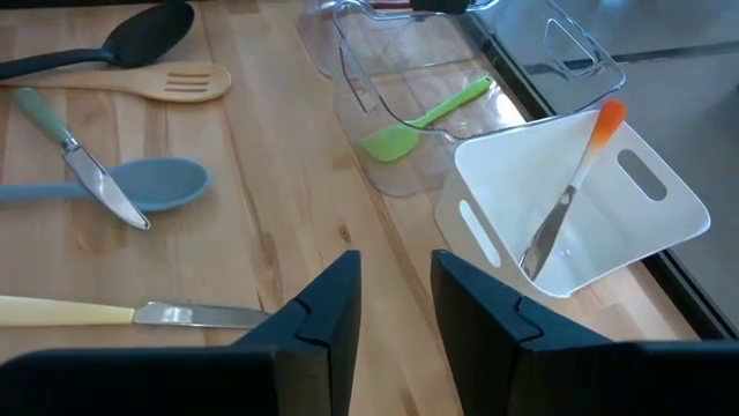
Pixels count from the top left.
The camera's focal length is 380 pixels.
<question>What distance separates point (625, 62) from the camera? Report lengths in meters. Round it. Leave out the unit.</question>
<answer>2.23</answer>
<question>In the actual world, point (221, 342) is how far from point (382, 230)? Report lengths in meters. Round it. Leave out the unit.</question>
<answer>0.16</answer>
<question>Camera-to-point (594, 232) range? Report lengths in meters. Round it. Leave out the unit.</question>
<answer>0.38</answer>
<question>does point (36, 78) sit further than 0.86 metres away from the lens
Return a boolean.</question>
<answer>false</answer>
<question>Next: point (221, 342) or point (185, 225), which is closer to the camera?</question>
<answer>point (221, 342)</answer>
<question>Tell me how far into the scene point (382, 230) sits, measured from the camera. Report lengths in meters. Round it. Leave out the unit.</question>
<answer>0.34</answer>
